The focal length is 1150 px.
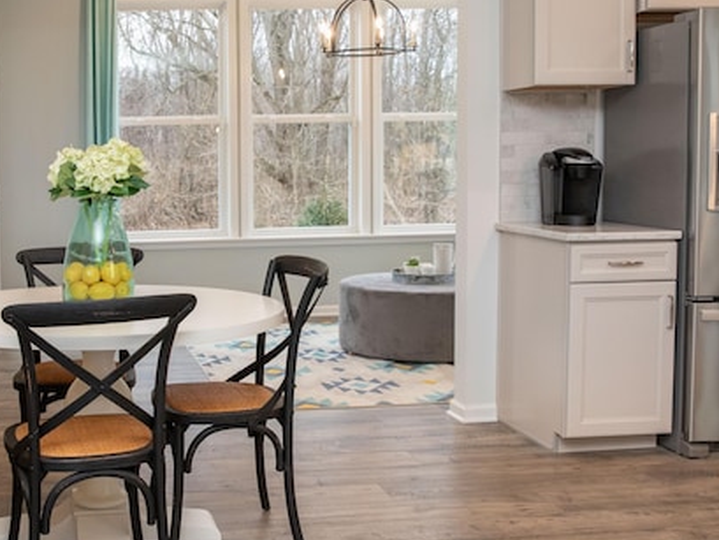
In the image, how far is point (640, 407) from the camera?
4.58m

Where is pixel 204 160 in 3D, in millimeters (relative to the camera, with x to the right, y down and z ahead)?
(-1120, -790, 8291)

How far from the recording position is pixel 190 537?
3425 mm

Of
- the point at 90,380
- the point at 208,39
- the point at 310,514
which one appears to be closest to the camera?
the point at 90,380

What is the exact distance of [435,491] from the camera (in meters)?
4.02

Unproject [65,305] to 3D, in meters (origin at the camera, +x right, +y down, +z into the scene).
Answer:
(-0.69, 0.08, 2.68)

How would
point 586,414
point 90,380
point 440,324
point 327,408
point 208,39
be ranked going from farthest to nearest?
point 208,39
point 440,324
point 327,408
point 586,414
point 90,380

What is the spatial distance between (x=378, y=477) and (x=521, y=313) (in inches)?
42.4

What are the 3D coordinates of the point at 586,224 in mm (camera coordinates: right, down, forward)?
(939, -190, 4854)

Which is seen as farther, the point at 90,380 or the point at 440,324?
the point at 440,324

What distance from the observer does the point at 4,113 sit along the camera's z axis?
7674mm

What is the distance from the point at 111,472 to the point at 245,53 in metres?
5.66

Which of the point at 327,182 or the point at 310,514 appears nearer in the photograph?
the point at 310,514

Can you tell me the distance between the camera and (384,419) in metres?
5.12

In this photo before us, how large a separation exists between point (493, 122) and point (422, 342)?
1.81 metres

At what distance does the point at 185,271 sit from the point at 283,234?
0.77 metres

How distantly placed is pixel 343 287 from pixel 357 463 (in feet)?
8.29

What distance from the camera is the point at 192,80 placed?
821cm

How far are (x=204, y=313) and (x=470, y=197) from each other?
1.97m

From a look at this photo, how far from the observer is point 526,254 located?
15.8 feet

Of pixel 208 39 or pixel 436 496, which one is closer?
pixel 436 496

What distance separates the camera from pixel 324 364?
6512 millimetres

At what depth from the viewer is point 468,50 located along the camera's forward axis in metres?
5.00
